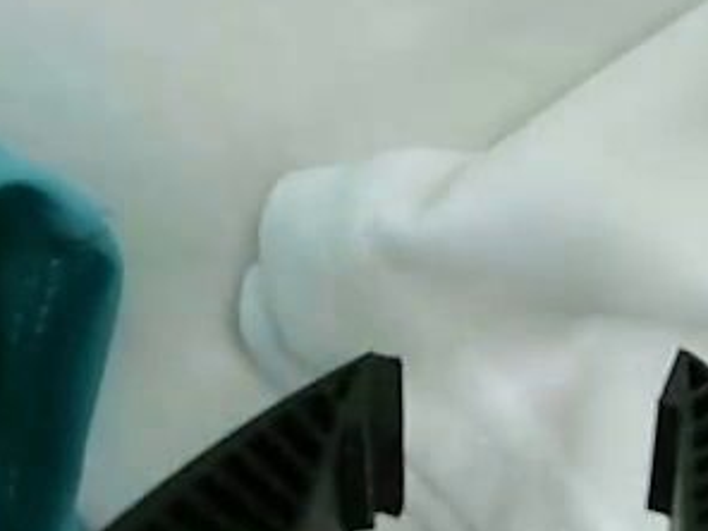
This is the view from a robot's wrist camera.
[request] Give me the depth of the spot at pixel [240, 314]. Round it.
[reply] The z-distance from the camera to the spot at pixel [240, 314] is 0.15 m.
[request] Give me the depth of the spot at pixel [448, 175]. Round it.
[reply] The z-distance from the camera to the spot at pixel [448, 175] is 0.14 m.
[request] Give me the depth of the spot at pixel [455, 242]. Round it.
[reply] The z-distance from the camera to the spot at pixel [455, 242] is 0.14 m.
